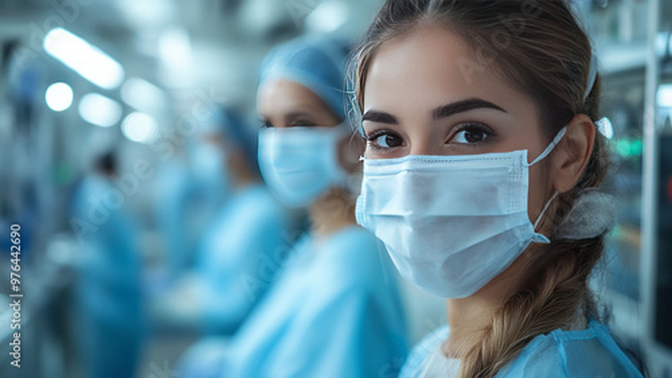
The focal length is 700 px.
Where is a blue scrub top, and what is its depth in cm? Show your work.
Position in the image: (539, 355)
Opposite edges: (407, 361), (625, 355)
Span in the image = sqrt((625 - 407)^2 + (361 - 355)^2) = 218 px
True span: about 18.5 cm
Depth = focal length * true span / span in the image = 700 * 18.5 / 218 = 59.4 cm
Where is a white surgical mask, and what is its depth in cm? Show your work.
Position in the image: (450, 215)
Opposite edges: (359, 215), (544, 210)
Span in the image = sqrt((544 - 359)^2 + (215 - 210)^2) = 185 px
True span: about 16.7 cm
Depth = focal length * true span / span in the image = 700 * 16.7 / 185 = 63.2 cm
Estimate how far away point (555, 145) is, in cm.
62.9
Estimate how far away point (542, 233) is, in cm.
64.2
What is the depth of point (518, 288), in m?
0.65
